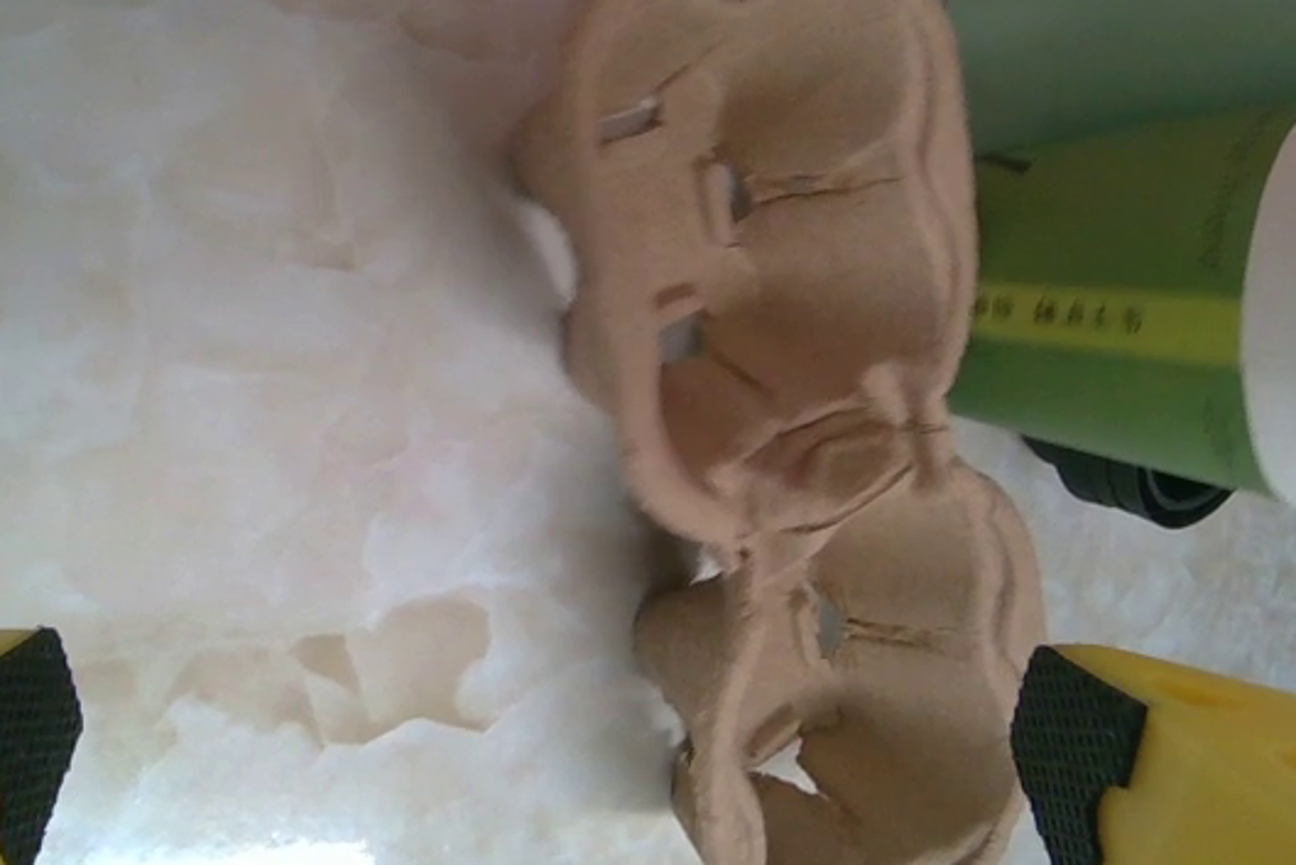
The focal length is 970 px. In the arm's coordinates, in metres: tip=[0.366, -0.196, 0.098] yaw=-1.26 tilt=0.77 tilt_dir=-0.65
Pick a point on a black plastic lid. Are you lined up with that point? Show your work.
Black plastic lid: pixel (1167, 498)
Spot straight below the gripper: (234, 524)
Error right in the picture: about 0.258 m
Error up in the picture: about -0.021 m (as if seen from straight overhead; perspective puts the point's pixel above the landing spot)
Picture right, in the arm's axes = (cos(yaw), sin(yaw)) = (cos(-1.26), sin(-1.26)) = (0.306, -0.952)
Picture up, in the arm's axes = (-sin(yaw), cos(yaw)) = (0.952, 0.306)
Move = error right * picture right + error up * picture up = 0.258 * (0.306, -0.952) + (-0.021) * (0.952, 0.306) = (0.059, -0.252) m
New position = tip + move = (0.366, -0.196) + (0.059, -0.252) = (0.425, -0.448) m
Distance to move = sqrt(0.059^2 + (-0.252)^2) = 0.259 m
Lined up (within 0.02 m)? 0.259 >= 0.02, so no
